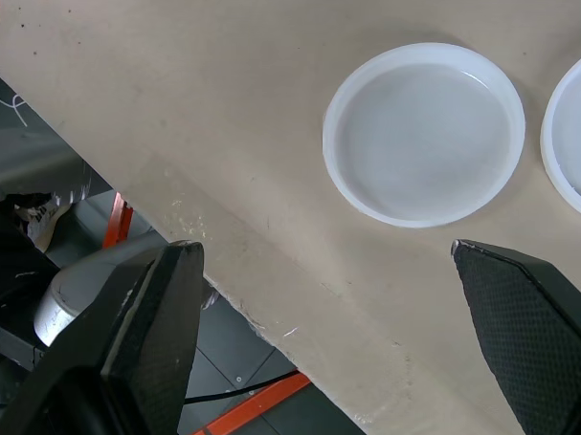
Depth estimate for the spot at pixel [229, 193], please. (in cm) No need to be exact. In camera coordinates, the spot at pixel [229, 193] has a depth of 15 centimetres.
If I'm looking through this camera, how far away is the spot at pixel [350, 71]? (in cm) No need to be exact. Looking through the camera, the spot at pixel [350, 71] is about 14 centimetres away.
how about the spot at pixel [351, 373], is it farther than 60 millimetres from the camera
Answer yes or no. Yes.
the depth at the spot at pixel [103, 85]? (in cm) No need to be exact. The z-distance from the camera to the spot at pixel [103, 85] is 18 centimetres.
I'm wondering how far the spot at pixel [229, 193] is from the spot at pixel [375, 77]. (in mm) The segment joining the spot at pixel [375, 77] and the spot at pixel [229, 193] has a length of 71 millimetres.
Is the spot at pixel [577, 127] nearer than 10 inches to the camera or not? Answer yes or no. Yes.
